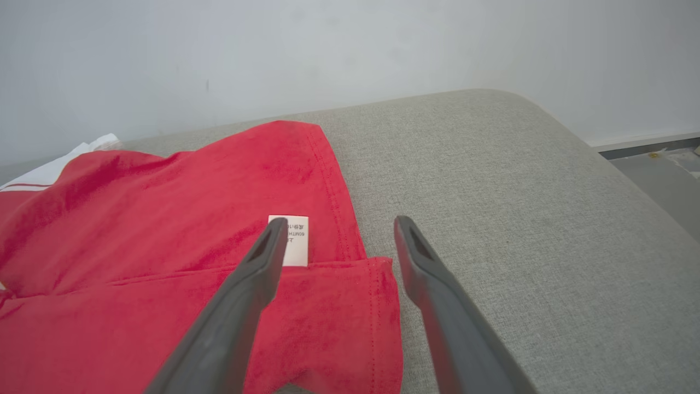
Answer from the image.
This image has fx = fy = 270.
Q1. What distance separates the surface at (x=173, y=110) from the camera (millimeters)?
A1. 470 mm.

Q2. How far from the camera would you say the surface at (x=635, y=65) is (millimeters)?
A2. 527 mm.

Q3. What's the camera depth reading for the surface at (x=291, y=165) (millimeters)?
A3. 251 mm.

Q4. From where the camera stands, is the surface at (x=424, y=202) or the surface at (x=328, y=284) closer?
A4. The surface at (x=328, y=284).

